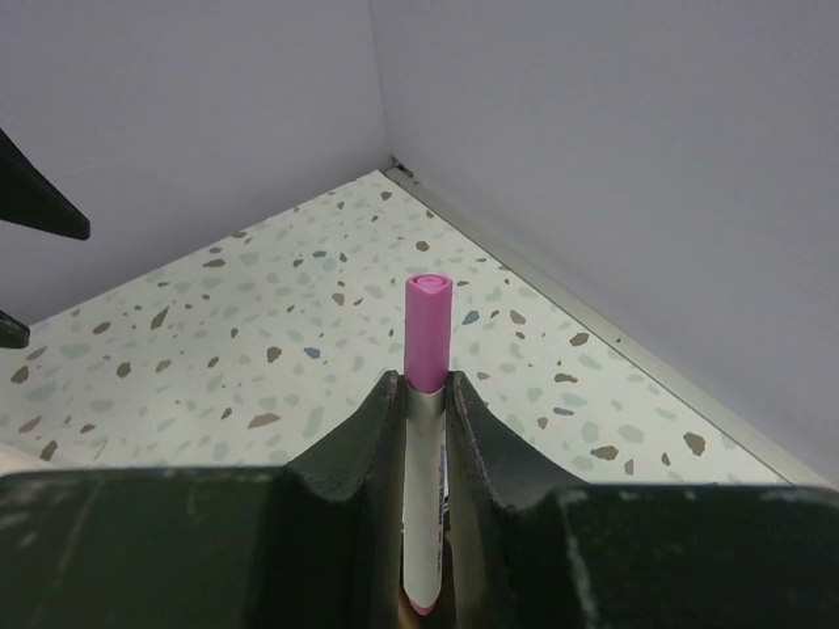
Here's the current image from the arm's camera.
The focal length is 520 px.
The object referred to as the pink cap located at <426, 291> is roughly 3.2 cm long.
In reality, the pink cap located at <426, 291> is 1.2 cm wide.
